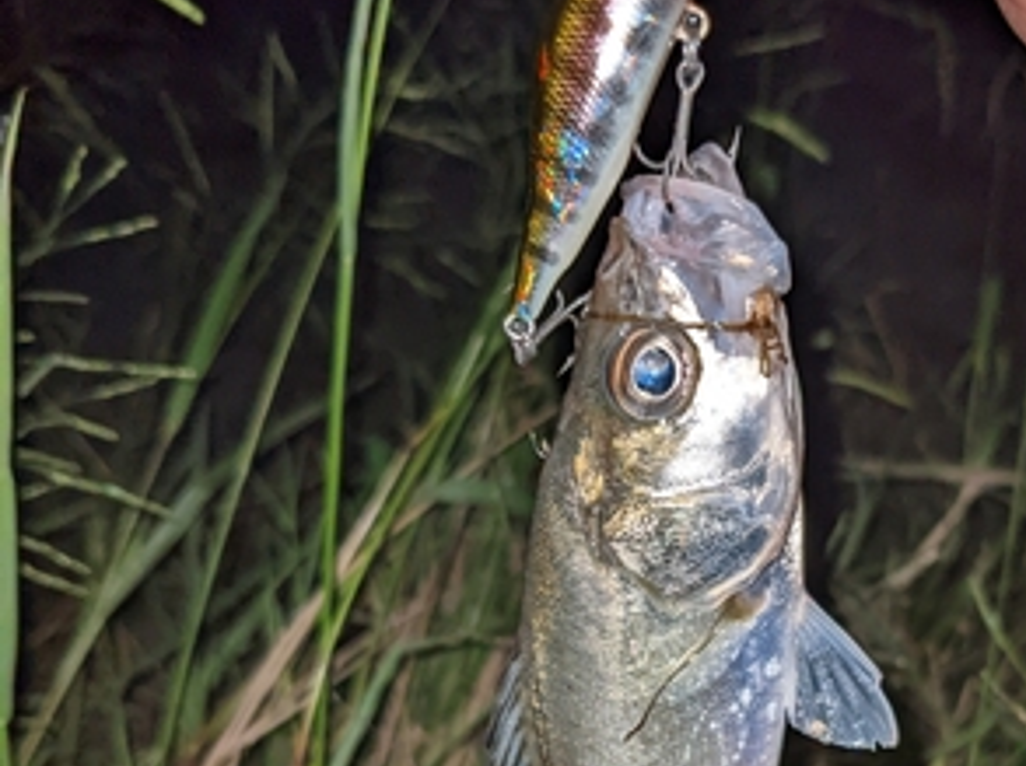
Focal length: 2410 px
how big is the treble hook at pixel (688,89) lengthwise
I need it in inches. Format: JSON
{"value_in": 0.8}
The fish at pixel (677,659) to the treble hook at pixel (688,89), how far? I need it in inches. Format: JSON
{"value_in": 2.3}
